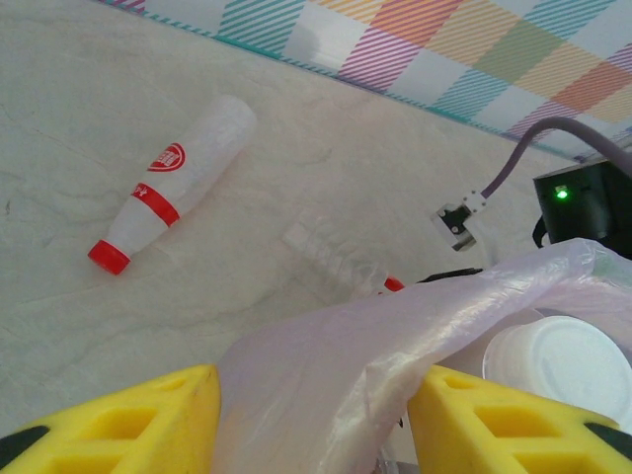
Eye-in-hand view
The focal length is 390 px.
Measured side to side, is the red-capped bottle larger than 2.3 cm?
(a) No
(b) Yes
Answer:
b
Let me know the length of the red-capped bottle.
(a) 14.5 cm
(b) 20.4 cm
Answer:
b
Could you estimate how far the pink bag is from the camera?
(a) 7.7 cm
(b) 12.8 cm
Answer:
a
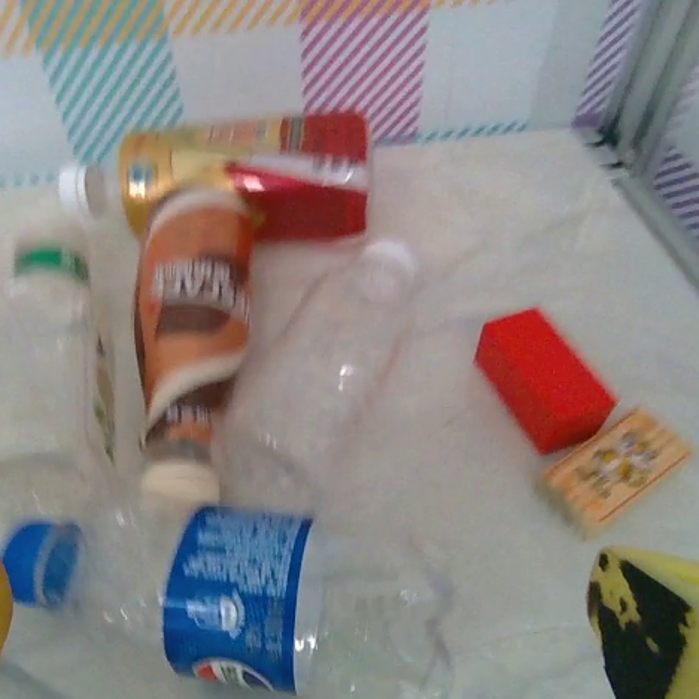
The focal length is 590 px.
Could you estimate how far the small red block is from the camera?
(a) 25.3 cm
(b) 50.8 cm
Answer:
a
